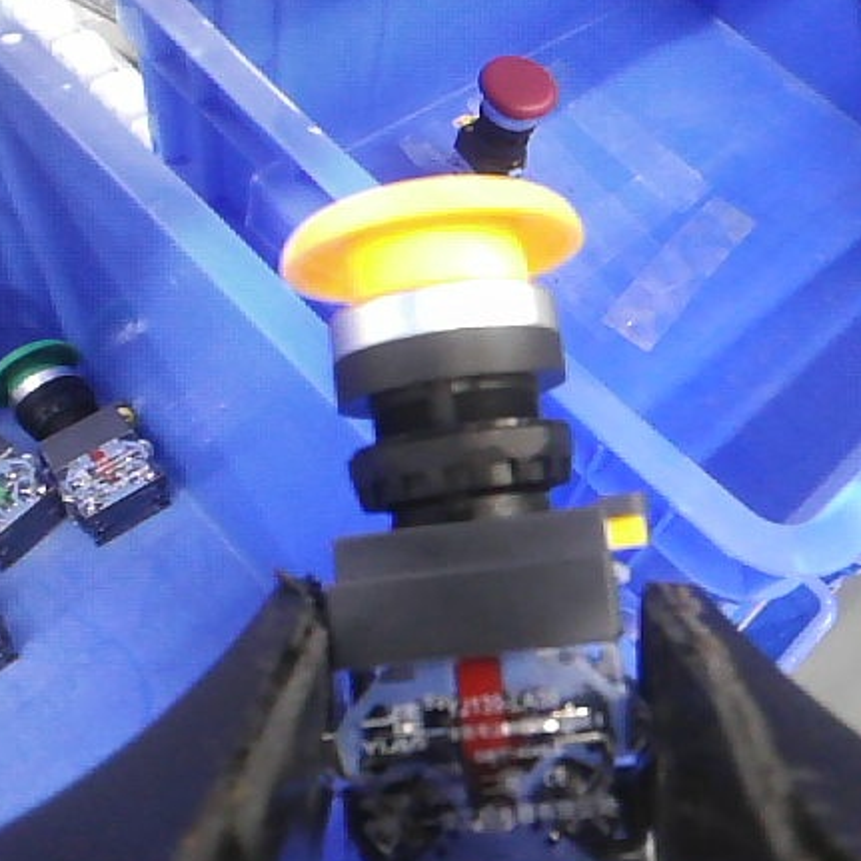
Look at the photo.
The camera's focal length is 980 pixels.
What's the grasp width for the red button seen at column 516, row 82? around 3.9 cm
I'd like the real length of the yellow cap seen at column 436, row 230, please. around 3.6 cm
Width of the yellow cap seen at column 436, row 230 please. around 1.2 cm
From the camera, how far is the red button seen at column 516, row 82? around 50.0 cm
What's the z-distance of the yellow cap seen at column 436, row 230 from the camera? around 11.5 cm
